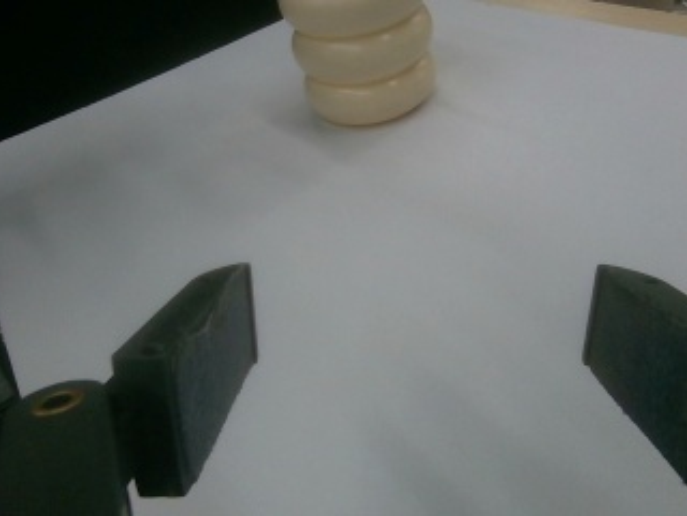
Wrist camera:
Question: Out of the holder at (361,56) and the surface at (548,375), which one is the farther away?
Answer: Probably the holder at (361,56).

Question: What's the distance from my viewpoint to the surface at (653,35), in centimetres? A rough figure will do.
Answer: Maybe 36 centimetres.

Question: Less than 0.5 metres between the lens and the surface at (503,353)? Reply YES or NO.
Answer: YES

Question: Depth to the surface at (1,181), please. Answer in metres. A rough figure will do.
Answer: The depth is 0.40 metres.

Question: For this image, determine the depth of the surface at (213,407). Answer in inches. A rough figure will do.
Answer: 3 inches from the camera.

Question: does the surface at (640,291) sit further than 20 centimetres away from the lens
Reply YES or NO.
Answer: NO

